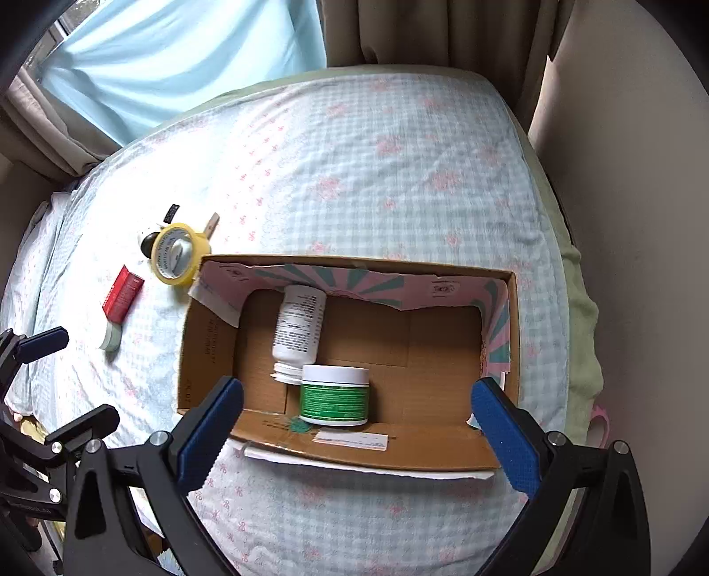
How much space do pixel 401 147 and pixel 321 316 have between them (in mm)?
290

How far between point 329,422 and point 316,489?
0.391ft

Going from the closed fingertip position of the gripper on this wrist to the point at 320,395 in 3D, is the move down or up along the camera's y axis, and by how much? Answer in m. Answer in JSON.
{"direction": "down", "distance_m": 0.048}

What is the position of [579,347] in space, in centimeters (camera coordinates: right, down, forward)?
(30.4, 6.1, 27.1)

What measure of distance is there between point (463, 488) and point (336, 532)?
0.530 ft

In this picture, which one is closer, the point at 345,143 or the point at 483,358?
the point at 483,358

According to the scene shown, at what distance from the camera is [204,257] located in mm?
262

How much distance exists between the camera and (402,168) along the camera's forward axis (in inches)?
14.30

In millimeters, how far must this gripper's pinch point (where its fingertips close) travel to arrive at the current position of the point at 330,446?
119

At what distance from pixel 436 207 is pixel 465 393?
23.8cm

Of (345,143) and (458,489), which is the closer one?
(458,489)

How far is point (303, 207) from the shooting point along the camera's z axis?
0.370m

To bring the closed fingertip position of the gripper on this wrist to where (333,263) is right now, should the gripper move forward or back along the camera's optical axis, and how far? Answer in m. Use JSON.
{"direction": "forward", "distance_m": 0.109}

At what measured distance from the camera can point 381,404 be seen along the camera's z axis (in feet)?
0.936

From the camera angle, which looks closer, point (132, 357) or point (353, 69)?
point (132, 357)

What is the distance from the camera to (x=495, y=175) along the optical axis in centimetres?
34.0

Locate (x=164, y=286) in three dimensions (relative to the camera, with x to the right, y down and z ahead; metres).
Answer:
(-0.324, -0.027, 0.382)

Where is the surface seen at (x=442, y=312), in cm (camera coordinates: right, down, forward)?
(10.0, 1.1, 29.8)

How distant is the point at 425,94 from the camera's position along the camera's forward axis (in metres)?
0.405

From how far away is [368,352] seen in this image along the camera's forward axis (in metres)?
0.303

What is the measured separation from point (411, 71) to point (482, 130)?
0.794ft

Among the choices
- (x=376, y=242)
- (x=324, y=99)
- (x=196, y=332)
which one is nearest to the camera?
(x=196, y=332)

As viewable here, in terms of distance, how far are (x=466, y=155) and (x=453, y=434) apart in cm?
38.9

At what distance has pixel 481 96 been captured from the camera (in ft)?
1.276

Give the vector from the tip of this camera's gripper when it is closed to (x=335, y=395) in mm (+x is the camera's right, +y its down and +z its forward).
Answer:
(-18, 47, 106)

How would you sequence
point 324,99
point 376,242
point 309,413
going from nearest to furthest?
point 309,413 → point 376,242 → point 324,99

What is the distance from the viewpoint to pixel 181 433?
68 millimetres
